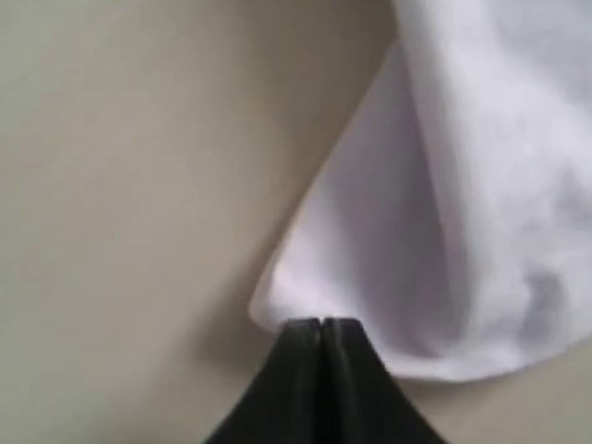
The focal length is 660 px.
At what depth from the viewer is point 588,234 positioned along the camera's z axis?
5.69 inches

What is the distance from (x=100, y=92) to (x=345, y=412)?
0.080m

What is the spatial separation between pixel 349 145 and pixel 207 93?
0.103ft

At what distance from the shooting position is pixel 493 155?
5.08 inches

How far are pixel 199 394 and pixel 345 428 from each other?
0.071 metres

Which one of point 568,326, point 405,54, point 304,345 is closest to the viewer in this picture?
point 304,345

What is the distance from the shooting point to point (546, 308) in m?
0.147

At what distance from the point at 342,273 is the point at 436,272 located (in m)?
0.021

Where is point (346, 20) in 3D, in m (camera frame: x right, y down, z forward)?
(0.011, -0.042, 0.136)

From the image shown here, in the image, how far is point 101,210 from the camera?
5.32 inches

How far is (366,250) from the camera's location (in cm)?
14.3

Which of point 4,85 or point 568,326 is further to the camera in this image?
point 568,326

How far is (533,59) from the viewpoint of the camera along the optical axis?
0.132m

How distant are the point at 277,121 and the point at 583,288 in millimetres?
78

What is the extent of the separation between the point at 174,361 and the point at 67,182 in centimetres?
4.4

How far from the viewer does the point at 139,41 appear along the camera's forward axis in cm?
13.0

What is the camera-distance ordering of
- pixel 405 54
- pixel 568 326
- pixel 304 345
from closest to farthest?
pixel 304 345 → pixel 405 54 → pixel 568 326

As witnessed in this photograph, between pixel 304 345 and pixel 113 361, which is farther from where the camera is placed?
pixel 113 361

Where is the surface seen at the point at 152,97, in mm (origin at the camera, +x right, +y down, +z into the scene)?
(-29, -25, 133)

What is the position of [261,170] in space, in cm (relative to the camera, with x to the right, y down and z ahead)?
(-0.7, -1.1, 13.9)

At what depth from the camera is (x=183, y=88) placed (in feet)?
0.437

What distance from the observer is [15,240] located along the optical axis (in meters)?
0.133

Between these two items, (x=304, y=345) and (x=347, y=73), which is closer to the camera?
(x=304, y=345)
